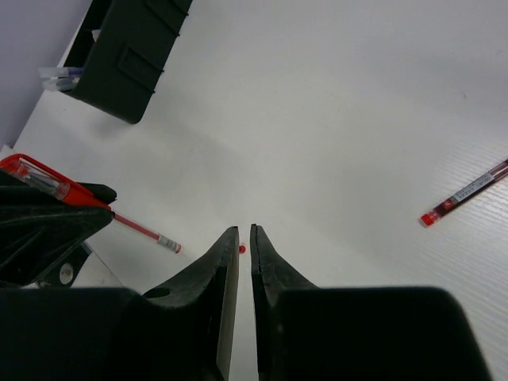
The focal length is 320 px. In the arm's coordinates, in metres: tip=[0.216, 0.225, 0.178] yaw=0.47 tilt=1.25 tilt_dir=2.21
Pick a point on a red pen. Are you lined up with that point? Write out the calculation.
Red pen: pixel (20, 166)
Where the gripper would land if it went straight down: (333, 264)
Error right in the image ≈ -0.111 m
Error up in the image ≈ 0.040 m
Image right, in the arm's axes = (cos(yaw), sin(yaw)) = (cos(0.47), sin(0.47)) = (0.892, 0.453)
Image up, in the arm's axes = (-sin(yaw), cos(yaw)) = (-0.453, 0.892)
Move = error right * image right + error up * image up = -0.111 * (0.892, 0.453) + 0.040 * (-0.453, 0.892) = (-0.117, -0.015) m
Goal = tip + move = (0.216, 0.225) + (-0.117, -0.015) = (0.099, 0.210) m
Length of the move = sqrt((-0.117)^2 + (-0.015)^2) = 0.118 m
Lined up (within 0.02 m)? 0.118 >= 0.02, so no
